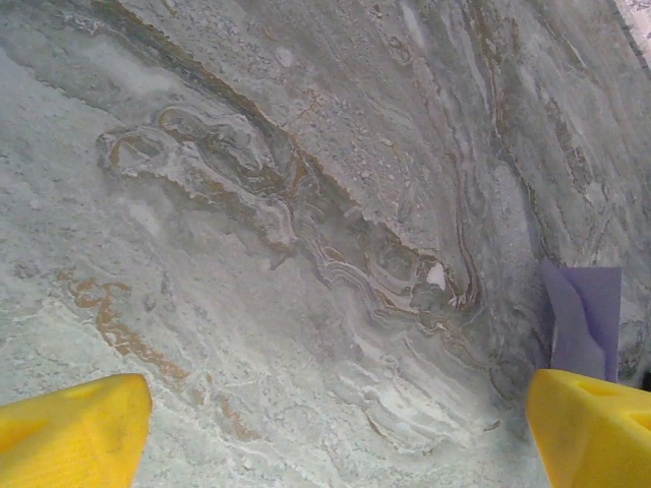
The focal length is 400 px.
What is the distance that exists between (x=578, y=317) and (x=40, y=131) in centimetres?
42.1

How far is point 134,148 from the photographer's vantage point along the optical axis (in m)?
0.17

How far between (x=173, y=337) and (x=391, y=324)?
0.459ft

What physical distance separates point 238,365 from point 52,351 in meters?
0.08

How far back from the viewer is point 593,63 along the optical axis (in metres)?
0.46

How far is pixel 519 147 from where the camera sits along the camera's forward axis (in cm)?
36.1

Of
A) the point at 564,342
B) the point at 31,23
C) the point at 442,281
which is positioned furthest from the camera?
the point at 564,342

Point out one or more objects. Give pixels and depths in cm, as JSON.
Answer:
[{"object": "paper plane", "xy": [582, 315], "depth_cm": 36.5}]

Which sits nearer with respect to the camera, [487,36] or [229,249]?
[229,249]

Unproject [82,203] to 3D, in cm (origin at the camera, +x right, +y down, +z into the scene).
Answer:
(-10.3, -1.7, 16.4)

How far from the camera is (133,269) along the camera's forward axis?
0.17 m

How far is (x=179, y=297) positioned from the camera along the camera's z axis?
187 millimetres

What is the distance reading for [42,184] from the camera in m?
0.16

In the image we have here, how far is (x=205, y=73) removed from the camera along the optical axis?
194mm

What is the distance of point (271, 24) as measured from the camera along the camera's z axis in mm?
215

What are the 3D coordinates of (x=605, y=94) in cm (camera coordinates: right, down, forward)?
(33.2, -18.2, 47.6)

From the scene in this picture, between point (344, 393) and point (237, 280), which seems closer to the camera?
point (237, 280)

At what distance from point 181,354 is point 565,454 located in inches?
6.26
